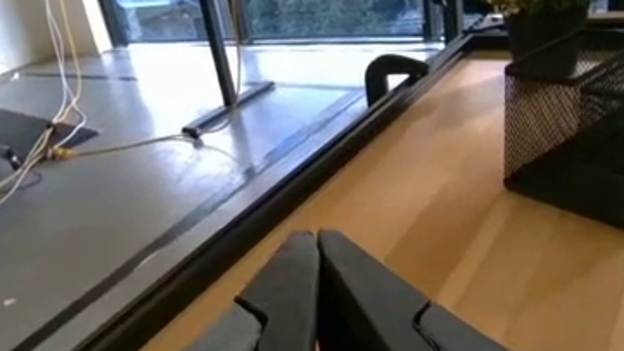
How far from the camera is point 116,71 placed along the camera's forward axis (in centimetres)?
431.7

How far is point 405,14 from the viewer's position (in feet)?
11.061

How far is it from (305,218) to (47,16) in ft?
16.252

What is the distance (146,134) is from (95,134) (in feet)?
1.171

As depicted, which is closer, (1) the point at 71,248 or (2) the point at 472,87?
(2) the point at 472,87

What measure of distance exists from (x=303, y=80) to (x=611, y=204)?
3.020 m

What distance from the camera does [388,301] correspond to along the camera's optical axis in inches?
2.96

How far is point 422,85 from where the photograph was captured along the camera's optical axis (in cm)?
66.4

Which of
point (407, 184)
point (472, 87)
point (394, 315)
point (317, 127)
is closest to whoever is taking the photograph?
point (394, 315)

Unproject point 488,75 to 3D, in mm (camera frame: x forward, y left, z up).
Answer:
(693, -212, 122)

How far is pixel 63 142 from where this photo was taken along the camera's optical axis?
3049 mm

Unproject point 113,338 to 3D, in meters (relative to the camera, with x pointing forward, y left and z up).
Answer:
(0.338, 0.123, -0.100)

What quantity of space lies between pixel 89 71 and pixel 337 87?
2.390 metres

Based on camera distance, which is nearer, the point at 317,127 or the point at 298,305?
the point at 298,305

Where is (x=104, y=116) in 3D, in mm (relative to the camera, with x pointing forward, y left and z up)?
(3324, 1273, 361)

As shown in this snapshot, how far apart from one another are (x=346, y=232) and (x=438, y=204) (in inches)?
3.03

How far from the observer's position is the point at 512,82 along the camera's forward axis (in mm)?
411

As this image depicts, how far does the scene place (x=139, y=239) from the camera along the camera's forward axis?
6.801 ft

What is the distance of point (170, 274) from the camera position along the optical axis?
15.14 inches

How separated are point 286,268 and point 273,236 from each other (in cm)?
35.7

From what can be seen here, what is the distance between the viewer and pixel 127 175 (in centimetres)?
259.0

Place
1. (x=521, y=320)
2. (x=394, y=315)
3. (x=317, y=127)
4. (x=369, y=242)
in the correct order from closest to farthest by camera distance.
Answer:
(x=394, y=315) < (x=521, y=320) < (x=369, y=242) < (x=317, y=127)
